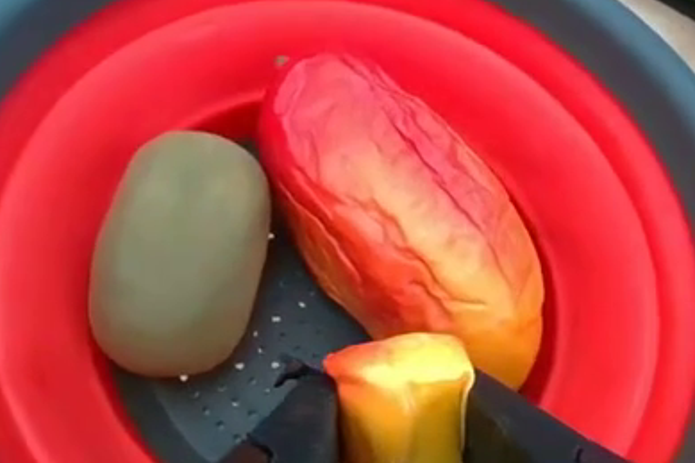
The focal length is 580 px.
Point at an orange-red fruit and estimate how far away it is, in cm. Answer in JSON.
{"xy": [410, 233], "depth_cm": 15.2}
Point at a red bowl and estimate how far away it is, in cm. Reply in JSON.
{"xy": [159, 67], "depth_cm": 17.2}
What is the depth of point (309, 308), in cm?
19.6
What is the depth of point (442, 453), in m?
0.09
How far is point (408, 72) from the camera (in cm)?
18.6
